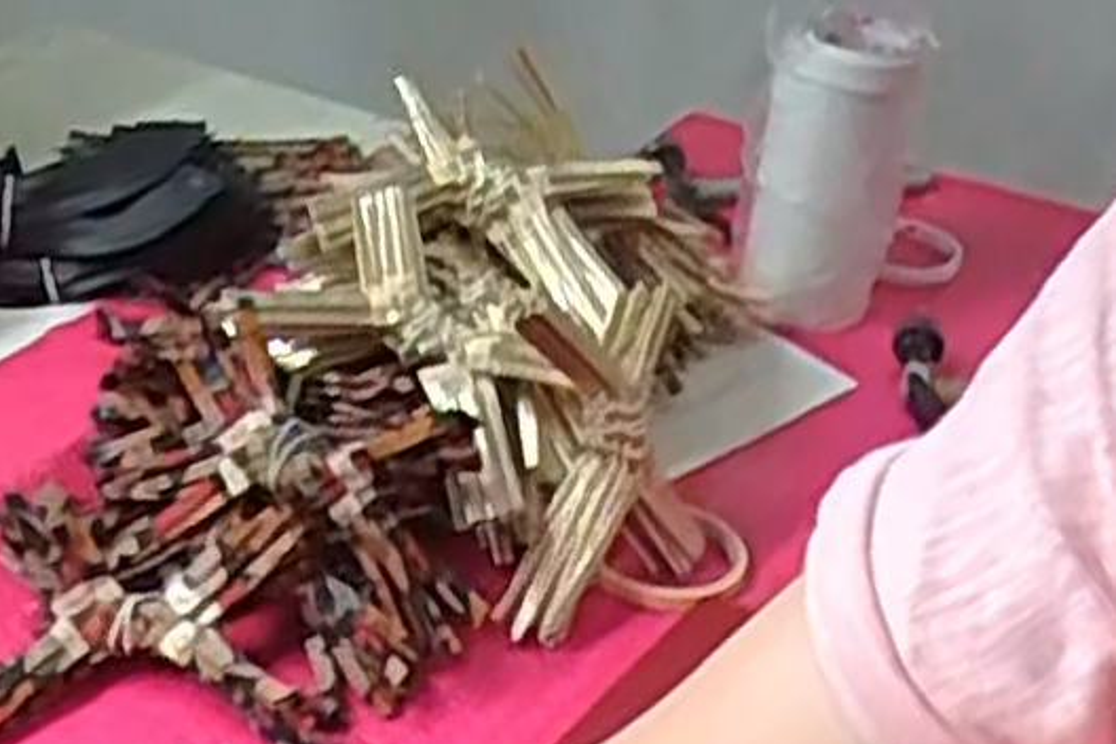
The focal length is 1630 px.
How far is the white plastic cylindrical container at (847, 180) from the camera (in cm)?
108.4
